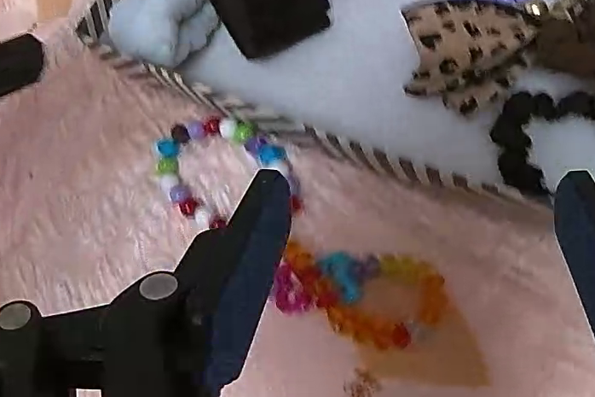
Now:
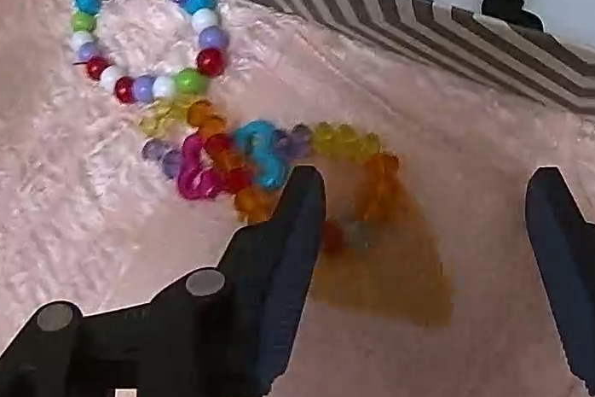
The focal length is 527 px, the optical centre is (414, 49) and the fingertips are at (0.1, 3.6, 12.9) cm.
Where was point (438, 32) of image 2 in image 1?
[469, 191]
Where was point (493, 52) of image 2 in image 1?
[508, 204]
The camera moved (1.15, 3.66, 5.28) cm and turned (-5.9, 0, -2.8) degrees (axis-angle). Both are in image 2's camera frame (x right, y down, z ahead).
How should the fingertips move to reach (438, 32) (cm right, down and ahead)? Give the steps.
Same point in image 1: (469, 191)
Lens distortion: small
Without the rotation = (469, 191) rotated by (5.9, 0, 2.8) degrees = (462, 137)
Parallax in y = 137 - 32 = 105 px
Pixels from centre = 137 - 49 = 88 px
Depth = (focal length * move down - pixels from centre * move ahead) / parallax = (527 * 3.66 - 88 * 5.28) / 105 = (1928.82 - 464.64) / 105 = 1464.18 / 105 = 13.9 cm
Right of the camera = (x - centre x) * depth / focal length = (438 - 414) * 13.9 / 527 = 0.6 cm
Down from the camera = (y - centre y) * depth / focal length = (32 - 49) * 13.9 / 527 = -0.4 cm
From the fingertips = (right, down, depth) - fingertips = (0.6, -0.4, 13.9) - (0.1, 3.6, 12.9) = (0.5, -4.0, 1.0) cm
Would closing now pinch that exact spot? no
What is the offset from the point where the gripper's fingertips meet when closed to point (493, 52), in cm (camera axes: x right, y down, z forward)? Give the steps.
Same point in image 1: (508, 204)
Lens distortion: too large to triangulate
Depth: about 12.8 cm
Right of the camera = (x - centre x) * depth / focal length = (493 - 414) * 12.8 / 527 = 1.9 cm
Down from the camera = (y - centre y) * depth / focal length = (52 - 49) * 12.8 / 527 = 0.1 cm
From the fingertips = (right, down, depth) - fingertips = (1.9, 0.1, 12.8) - (0.1, 3.6, 12.9) = (1.8, -3.5, -0.1) cm
Would closing now pinch that exact spot? no
